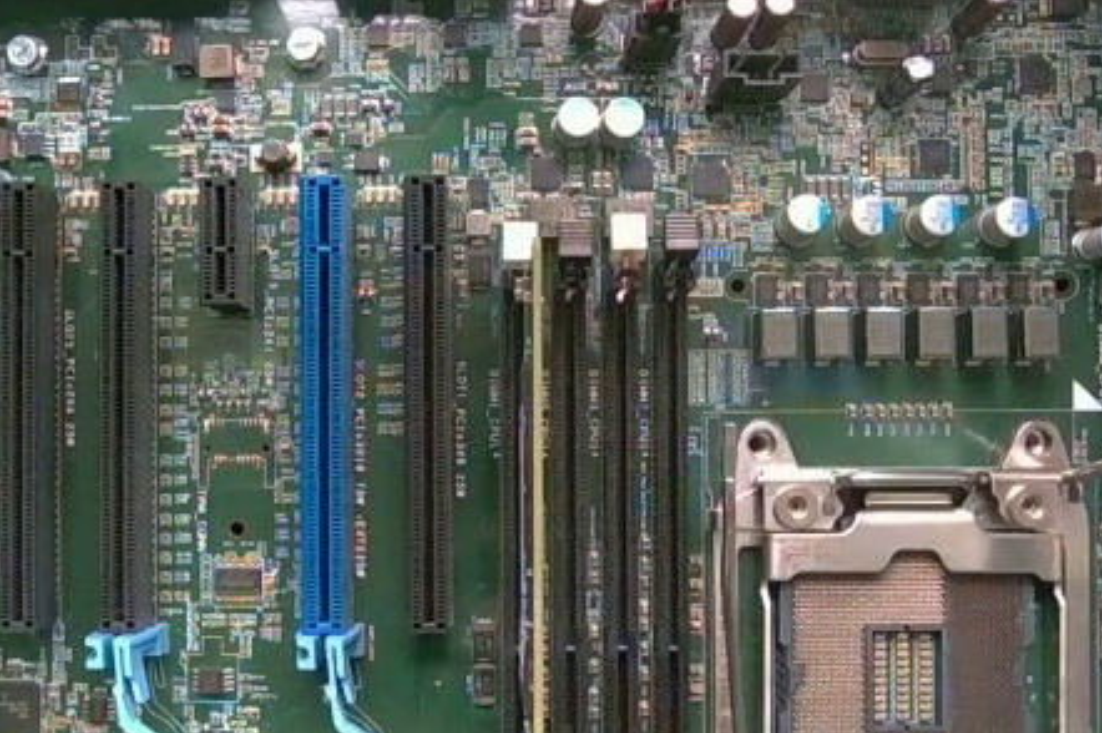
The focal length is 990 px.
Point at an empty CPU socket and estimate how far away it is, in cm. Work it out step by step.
Pixel: (911, 671)
Edges: (738, 681), (1090, 666)
Size in pixels = √((1090 − 738)² + (681 − 666)²) = 352 px
Actual size ≈ 7.1 cm
Distance = focal length × actual size / size in pixels = 990 × 7.1 / 352 = 20.0 cm
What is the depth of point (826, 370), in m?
0.200
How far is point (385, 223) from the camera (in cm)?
20.3
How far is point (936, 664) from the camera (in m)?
0.197
